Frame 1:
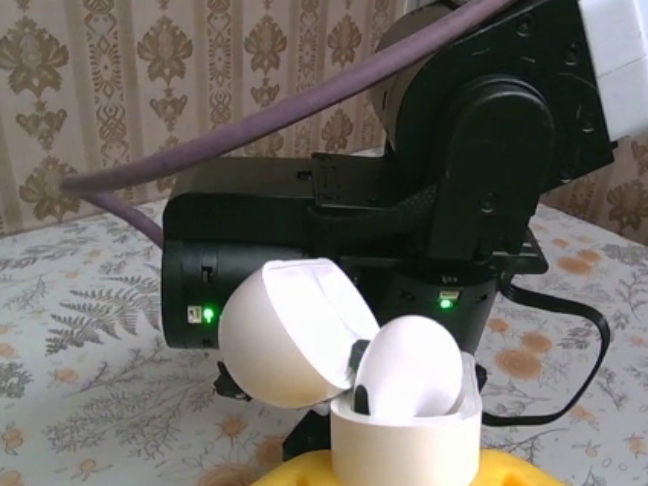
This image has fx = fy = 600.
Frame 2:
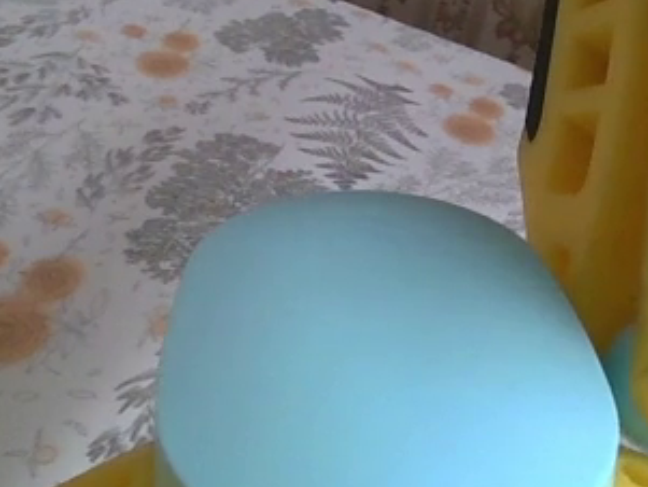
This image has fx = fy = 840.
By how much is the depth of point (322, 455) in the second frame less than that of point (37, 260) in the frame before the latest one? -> 52.4 centimetres
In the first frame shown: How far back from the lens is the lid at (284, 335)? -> about 7.8 centimetres
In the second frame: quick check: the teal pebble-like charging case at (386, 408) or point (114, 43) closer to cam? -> the teal pebble-like charging case at (386, 408)
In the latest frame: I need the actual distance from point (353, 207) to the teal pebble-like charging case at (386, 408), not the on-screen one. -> about 2.9 centimetres
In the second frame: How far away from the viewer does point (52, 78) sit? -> about 60.0 centimetres
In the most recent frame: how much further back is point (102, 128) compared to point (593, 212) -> about 47.1 centimetres
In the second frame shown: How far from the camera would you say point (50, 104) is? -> about 57.5 centimetres
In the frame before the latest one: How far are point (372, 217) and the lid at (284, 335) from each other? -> about 11.8 centimetres
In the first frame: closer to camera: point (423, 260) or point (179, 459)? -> point (423, 260)
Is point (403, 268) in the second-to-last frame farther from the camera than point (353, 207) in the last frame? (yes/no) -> yes
